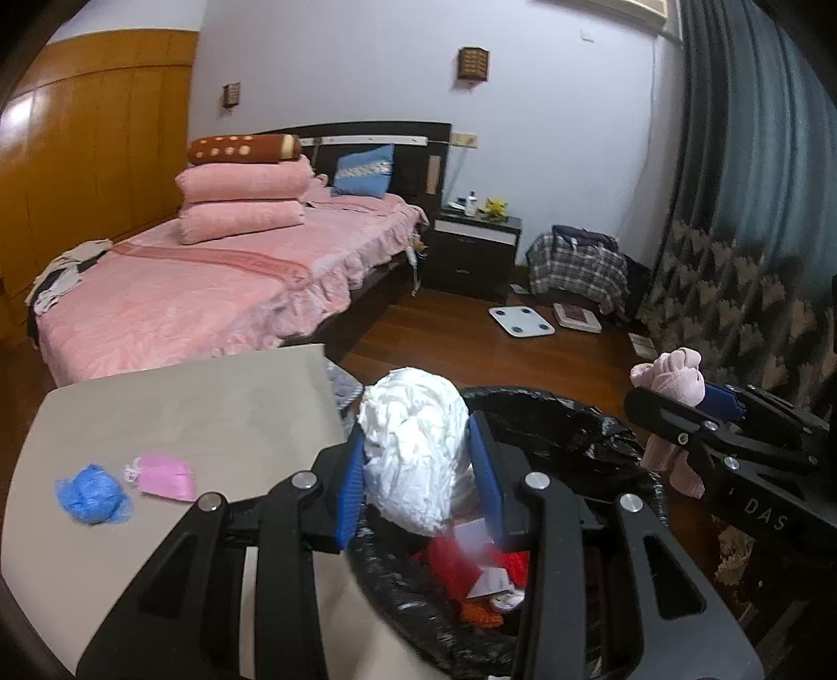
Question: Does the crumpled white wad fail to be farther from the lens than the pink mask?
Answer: yes

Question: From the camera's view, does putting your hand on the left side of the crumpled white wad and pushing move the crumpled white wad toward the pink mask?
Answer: no

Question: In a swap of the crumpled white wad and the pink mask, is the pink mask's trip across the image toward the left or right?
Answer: right

